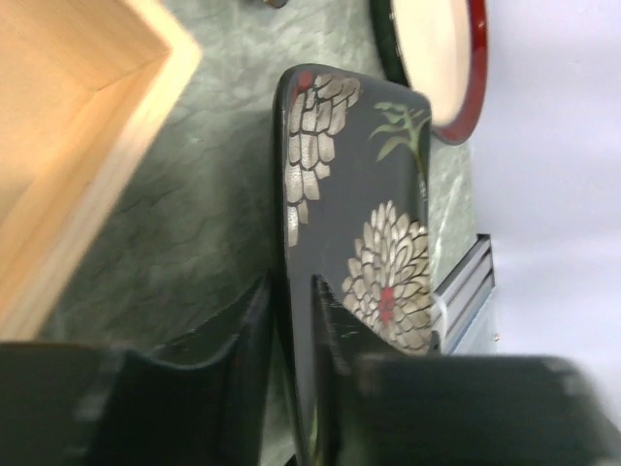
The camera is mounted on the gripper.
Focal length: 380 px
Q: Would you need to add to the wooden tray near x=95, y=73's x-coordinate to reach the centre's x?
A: yes
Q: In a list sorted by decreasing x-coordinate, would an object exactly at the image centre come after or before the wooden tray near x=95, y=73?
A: before
